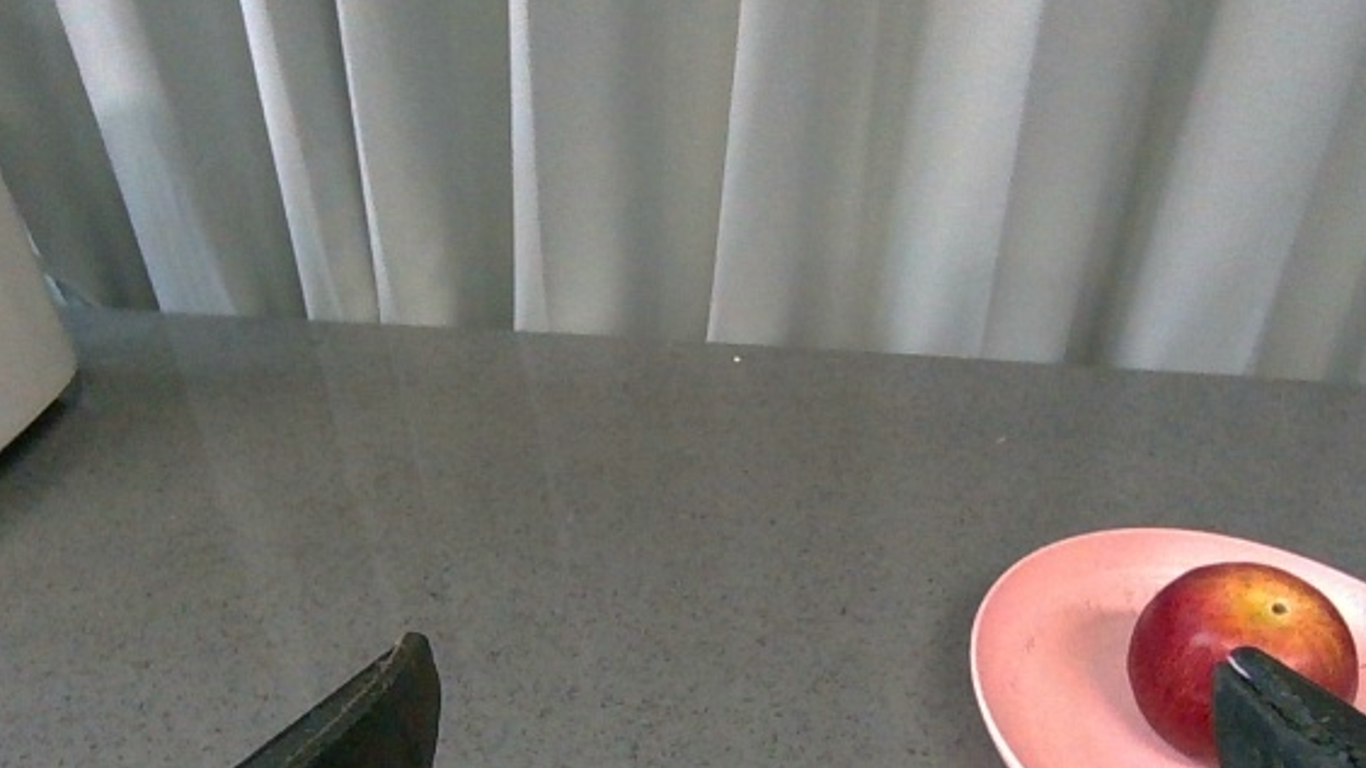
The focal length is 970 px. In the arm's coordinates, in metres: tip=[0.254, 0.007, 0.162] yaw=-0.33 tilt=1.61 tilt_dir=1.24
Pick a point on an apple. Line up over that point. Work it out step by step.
Apple: at (1221, 606)
Where the gripper would land: below the image
Error right in the image ~ 0.182 m
Error up in the image ~ 0.219 m
Image right, in the arm's axes = (cos(yaw), sin(yaw)) = (cos(-0.33), sin(-0.33)) = (0.946, -0.324)
Image up, in the arm's axes = (-sin(yaw), cos(yaw)) = (0.324, 0.946)
Move = error right * image right + error up * image up = 0.182 * (0.946, -0.324) + 0.219 * (0.324, 0.946) = (0.243, 0.148) m
Target = tip + move = (0.254, 0.007) + (0.243, 0.148) = (0.497, 0.155) m
Length of the move = sqrt(0.243**2 + 0.148**2) = 0.285 m
Lined up before moving (within 0.02 m)? 0.285 >= 0.02, so no
